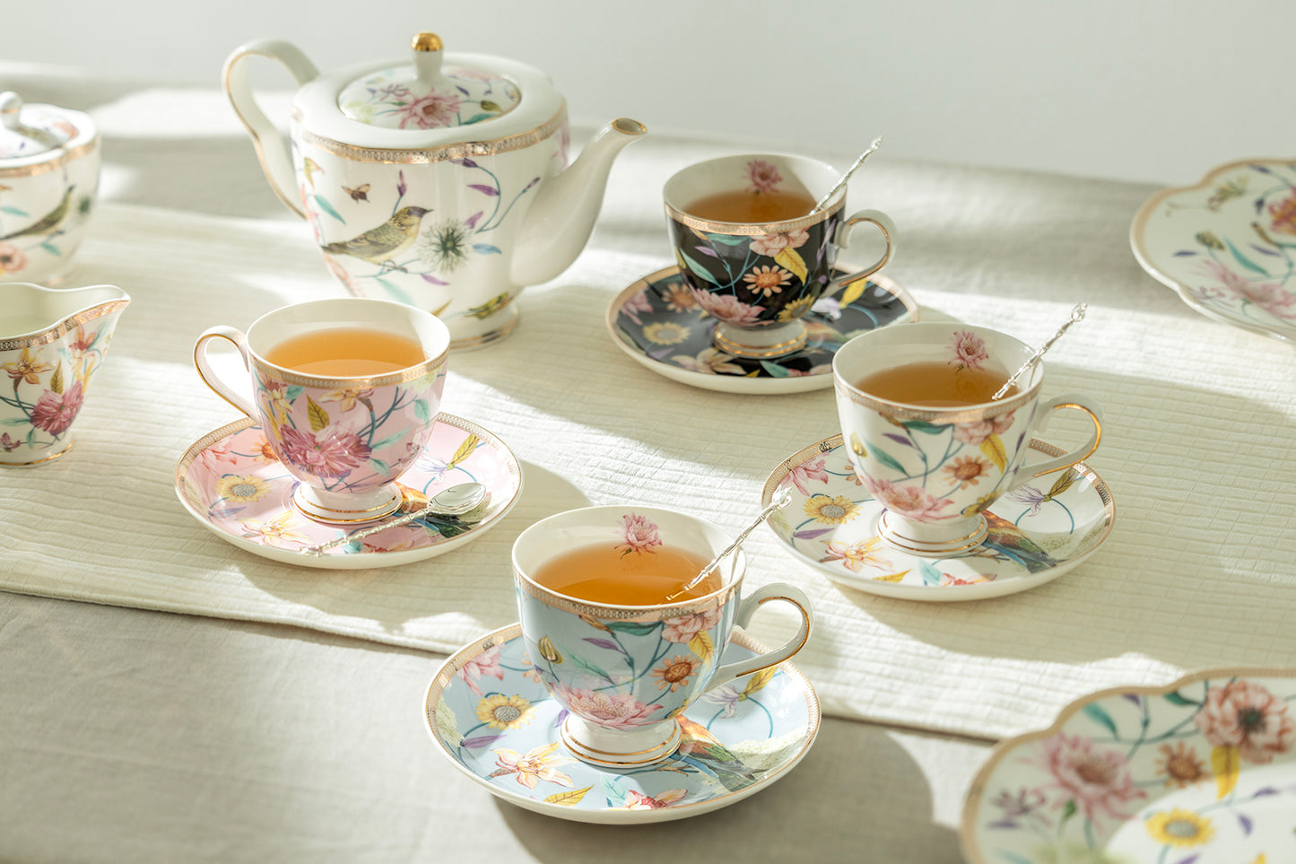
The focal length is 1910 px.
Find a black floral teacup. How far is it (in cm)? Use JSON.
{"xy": [762, 246], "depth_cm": 90.0}
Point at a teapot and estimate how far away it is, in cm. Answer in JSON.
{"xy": [434, 177], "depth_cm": 90.3}
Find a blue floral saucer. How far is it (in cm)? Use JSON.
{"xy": [556, 784], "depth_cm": 68.3}
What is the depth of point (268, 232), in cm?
107.6
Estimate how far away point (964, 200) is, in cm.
111.4
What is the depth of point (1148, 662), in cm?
74.4
